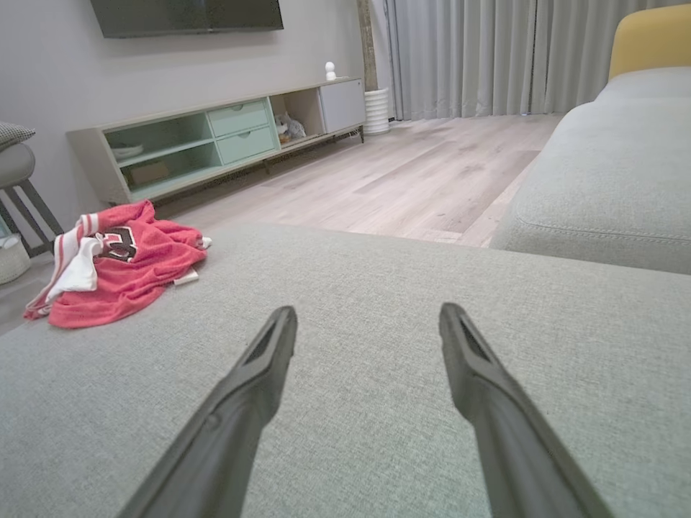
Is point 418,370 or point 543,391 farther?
point 418,370

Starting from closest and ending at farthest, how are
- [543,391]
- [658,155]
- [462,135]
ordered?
[543,391]
[658,155]
[462,135]

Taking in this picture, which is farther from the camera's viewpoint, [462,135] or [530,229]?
[462,135]

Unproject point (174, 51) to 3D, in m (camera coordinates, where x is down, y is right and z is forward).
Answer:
(-1.197, -0.984, 2.164)

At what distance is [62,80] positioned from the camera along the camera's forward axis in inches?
70.11

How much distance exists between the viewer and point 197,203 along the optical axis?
7.199ft

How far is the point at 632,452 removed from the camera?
14.3cm

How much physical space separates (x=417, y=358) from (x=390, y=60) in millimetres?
4095

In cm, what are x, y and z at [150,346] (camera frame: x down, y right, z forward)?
(7.2, -16.0, 29.4)

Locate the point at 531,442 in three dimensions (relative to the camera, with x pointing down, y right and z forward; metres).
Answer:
(0.034, 0.035, 0.062)

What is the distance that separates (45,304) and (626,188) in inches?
29.48

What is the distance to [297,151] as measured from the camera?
3.183 metres

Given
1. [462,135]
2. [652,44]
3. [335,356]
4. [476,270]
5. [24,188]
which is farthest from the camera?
[462,135]

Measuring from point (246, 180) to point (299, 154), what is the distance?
71.9 cm

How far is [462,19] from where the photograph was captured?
321.2 centimetres

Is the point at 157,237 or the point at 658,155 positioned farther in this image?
the point at 658,155

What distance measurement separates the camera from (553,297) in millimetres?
259

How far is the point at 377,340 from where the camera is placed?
0.243m

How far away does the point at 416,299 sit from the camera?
0.283 m

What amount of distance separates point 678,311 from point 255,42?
2.893m

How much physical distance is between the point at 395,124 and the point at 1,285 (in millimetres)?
3324

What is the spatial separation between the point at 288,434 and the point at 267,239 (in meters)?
0.337

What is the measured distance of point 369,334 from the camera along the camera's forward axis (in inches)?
9.92
